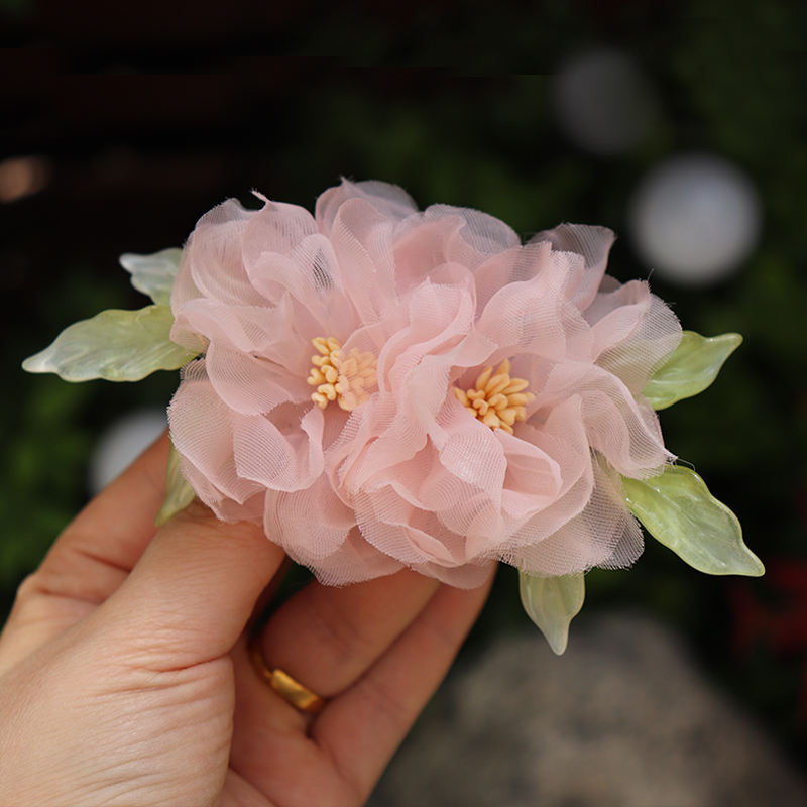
### please estimate depth for the point at x=390, y=326
Give it in millimeters. Tell me briefly.
Close to 189mm.

### What's the range from the camera to the flower hair accessory? Give it in millimeters. Answer in a sentence.
It's about 179mm away.

### Check whether the green fabric leaf seen at x=113, y=346 lies at a greater depth than the gold ring. Reply YES or NO.
NO.

### How far back is the point at x=717, y=197 relative to the point at x=107, y=648, as seen by the camera? Give it in millimeters. Tell me briefly.
by 103mm

